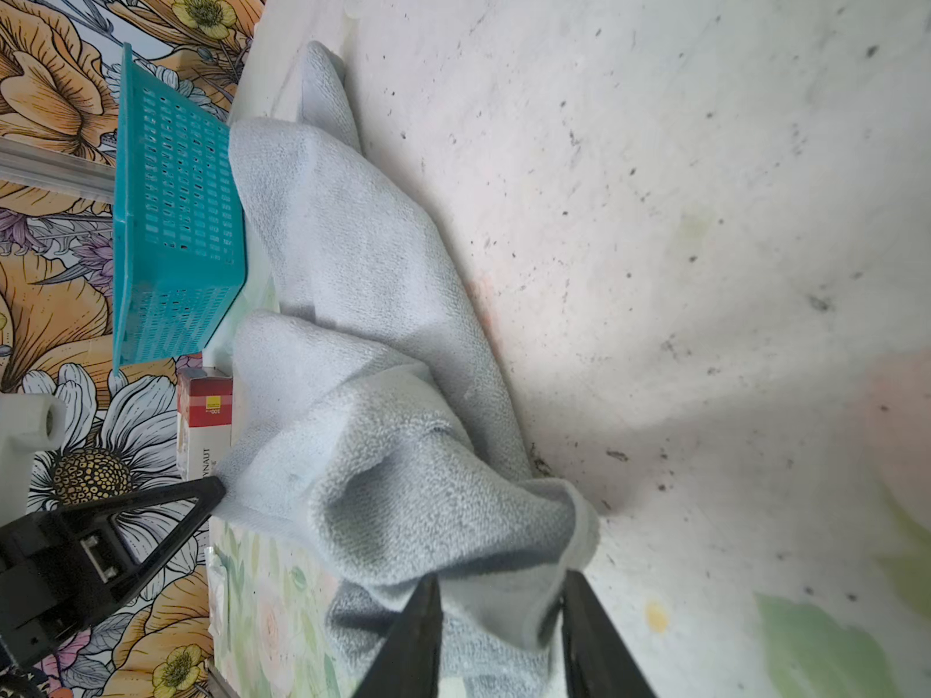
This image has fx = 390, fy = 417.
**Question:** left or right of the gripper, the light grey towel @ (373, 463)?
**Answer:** left

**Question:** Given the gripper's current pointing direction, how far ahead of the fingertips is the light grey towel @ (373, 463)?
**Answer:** 4.5 centimetres

